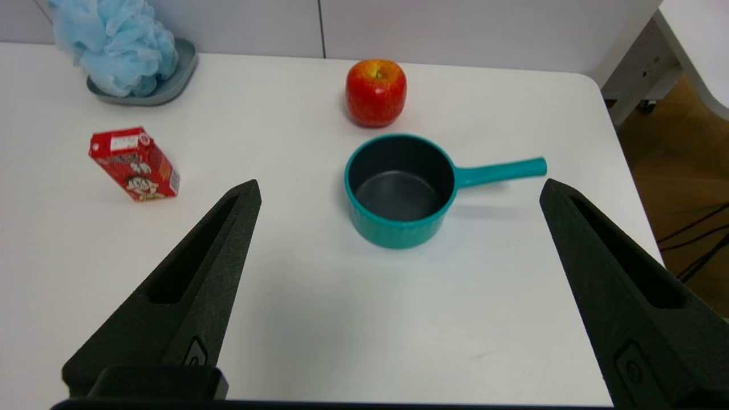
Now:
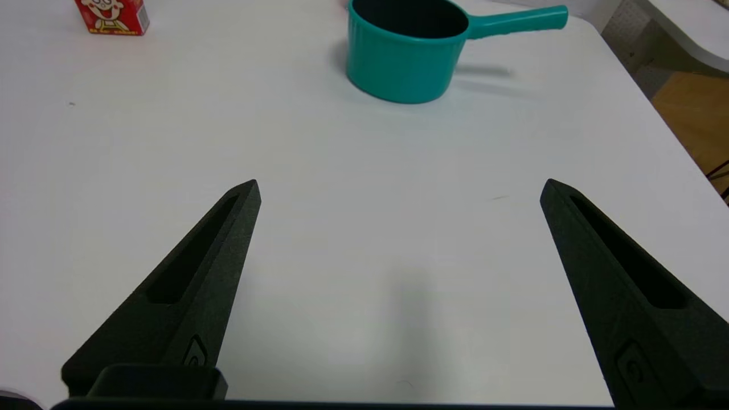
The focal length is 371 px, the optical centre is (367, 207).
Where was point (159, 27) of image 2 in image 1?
[188, 180]
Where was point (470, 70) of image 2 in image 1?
[463, 189]
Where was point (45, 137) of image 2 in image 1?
hidden
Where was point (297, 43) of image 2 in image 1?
[305, 180]
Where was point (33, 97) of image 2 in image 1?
[108, 291]
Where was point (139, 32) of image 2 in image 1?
[172, 195]
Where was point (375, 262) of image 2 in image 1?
out of view
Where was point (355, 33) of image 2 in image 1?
[353, 206]
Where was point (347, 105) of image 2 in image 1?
[352, 259]
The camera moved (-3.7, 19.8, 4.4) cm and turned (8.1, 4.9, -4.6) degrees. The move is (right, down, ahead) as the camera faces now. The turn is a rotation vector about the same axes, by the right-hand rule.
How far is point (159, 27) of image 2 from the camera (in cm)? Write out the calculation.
Same point in image 1: (188, 180)
Lens distortion: small
Corrected for the turn = (188, 180) rotated by (-8.1, -4.9, 4.6) degrees = (149, 216)
Disparity in y = 216 − 27 = 189 px
Pixels from centre = 216 − 207 = 9 px
Depth = (focal length × move down − pixels from centre × move ahead) / disparity = (371 × 19.8 − 9 × 4.4) / 189 = (7345.8 − 39.6) / 189 = 7306.2 / 189 = 38.7 cm
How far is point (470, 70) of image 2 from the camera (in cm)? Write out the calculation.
Same point in image 1: (463, 189)
Lens distortion: small
Corrected for the turn = (463, 189) rotated by (-8.1, -4.9, 4.6) degrees = (429, 248)
Disparity in y = 248 − 70 = 178 px
Pixels from centre = 248 − 207 = 41 px
Depth = (focal length × move down − pixels from centre × move ahead) / disparity = (371 × 19.8 − 41 × 4.4) / 178 = (7345.8 − 180.4) / 178 = 7165.4 / 178 = 40.3 cm
